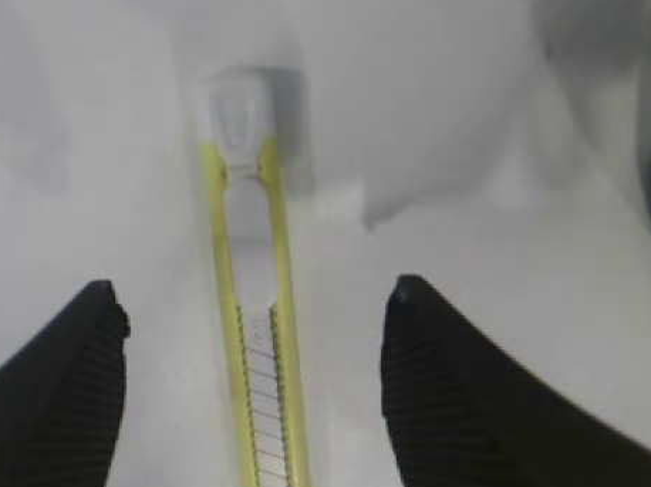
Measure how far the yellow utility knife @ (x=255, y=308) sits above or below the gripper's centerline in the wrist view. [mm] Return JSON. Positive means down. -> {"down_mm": 13}
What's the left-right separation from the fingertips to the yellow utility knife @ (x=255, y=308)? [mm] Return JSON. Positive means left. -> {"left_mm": -1}
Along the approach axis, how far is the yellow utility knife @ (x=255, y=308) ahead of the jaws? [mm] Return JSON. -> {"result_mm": 15}
